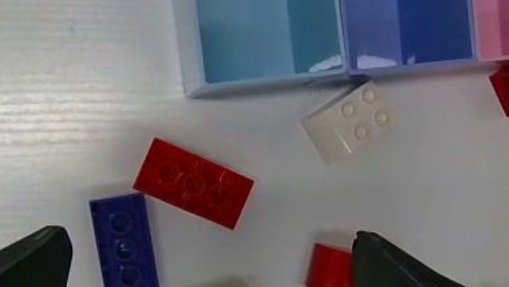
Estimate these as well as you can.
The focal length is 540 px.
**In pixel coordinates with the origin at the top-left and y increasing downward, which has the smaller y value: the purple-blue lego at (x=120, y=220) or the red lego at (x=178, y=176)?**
the red lego

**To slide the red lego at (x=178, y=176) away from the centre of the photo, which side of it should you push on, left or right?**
right

